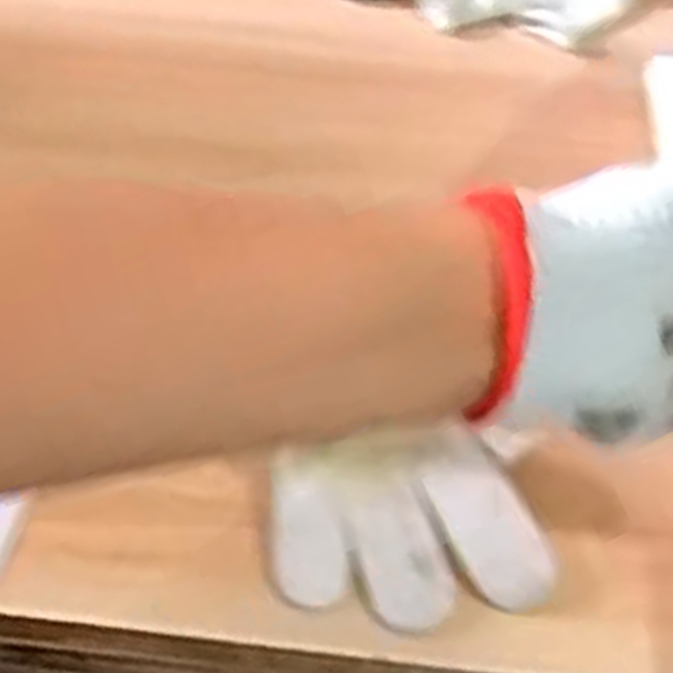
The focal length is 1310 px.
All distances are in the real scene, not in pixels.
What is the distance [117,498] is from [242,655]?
0.246 ft

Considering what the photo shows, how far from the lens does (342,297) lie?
0.327 meters

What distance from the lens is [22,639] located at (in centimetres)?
46.2

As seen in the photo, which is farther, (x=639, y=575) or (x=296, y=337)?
(x=639, y=575)

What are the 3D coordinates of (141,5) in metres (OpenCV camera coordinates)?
(-0.109, -0.185, 0.728)

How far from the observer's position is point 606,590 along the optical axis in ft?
1.556

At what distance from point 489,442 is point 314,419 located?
0.155 meters

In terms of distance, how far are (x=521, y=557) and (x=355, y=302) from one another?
0.175 meters

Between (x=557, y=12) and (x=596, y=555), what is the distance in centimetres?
35.2

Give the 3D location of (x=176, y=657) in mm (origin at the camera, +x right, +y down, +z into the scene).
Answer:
(-56, 113, 460)

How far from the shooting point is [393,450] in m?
0.493

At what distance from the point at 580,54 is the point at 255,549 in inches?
14.02

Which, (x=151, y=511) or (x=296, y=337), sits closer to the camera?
(x=296, y=337)

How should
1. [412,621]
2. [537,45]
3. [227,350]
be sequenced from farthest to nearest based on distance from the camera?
[537,45] > [412,621] > [227,350]

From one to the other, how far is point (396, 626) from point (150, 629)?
8.5 cm

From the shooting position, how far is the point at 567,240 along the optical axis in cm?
34.0

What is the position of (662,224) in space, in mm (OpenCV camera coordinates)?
(86, -30, 347)

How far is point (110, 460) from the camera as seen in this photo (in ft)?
1.076

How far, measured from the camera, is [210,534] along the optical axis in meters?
0.480

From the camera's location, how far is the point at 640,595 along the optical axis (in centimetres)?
47.6

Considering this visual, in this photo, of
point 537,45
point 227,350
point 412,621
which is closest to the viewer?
point 227,350

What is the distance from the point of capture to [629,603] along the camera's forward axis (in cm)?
47.3
